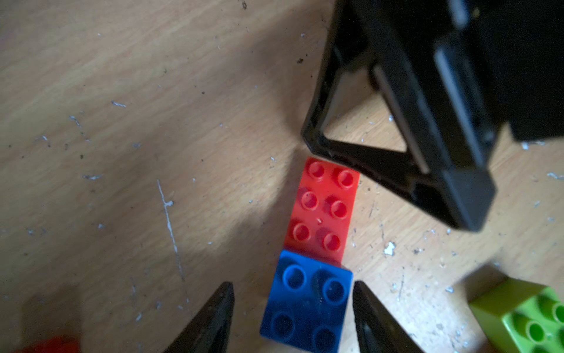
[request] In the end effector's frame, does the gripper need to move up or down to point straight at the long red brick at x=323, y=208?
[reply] Move the gripper up.
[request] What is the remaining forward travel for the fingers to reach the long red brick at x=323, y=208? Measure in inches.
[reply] That'd be 1.0in.
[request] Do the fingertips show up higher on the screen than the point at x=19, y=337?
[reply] Yes.
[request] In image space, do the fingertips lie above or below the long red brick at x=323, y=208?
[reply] In the 2D image, the fingertips are below the long red brick at x=323, y=208.
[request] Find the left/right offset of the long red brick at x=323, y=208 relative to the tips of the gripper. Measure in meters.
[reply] Approximately 0.019m to the right.
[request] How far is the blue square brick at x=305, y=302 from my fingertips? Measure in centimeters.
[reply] 1.0cm in a straight line.
